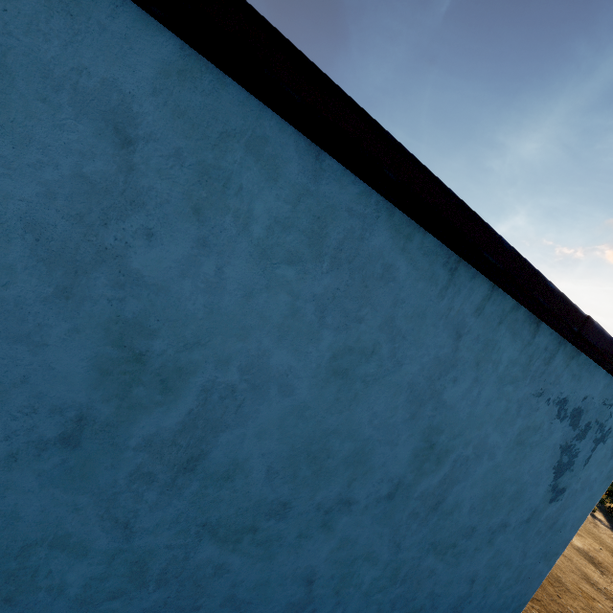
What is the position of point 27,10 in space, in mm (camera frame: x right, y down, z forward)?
(-1048, -1113, 1150)

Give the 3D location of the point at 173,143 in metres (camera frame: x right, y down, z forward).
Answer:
(-0.62, -0.76, 1.43)

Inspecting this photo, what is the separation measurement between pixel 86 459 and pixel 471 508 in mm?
3628

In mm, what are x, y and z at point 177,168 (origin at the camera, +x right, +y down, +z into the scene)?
(-614, -660, 1462)

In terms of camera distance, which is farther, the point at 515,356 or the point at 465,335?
the point at 515,356

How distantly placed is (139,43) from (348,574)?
13.4 feet

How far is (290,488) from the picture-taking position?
7.54 feet

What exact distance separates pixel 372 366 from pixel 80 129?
2.08 meters

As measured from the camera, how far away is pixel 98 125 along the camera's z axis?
4.32 feet

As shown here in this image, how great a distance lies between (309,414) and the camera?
85.1 inches

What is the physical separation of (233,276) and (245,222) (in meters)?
0.30

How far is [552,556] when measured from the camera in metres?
4.43

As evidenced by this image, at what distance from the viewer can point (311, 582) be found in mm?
2705

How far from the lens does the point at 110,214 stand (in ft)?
4.66

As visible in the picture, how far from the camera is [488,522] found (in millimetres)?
3504

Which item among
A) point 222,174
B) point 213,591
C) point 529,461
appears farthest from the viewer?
point 529,461

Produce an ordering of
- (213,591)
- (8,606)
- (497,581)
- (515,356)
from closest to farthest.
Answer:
(8,606) < (213,591) < (515,356) < (497,581)

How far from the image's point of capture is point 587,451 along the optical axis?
3.86m

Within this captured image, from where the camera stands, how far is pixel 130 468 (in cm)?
181

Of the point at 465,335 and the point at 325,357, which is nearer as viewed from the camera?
the point at 325,357

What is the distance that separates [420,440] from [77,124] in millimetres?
3066

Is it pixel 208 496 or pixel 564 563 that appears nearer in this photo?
pixel 208 496

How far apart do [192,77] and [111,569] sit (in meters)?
2.88
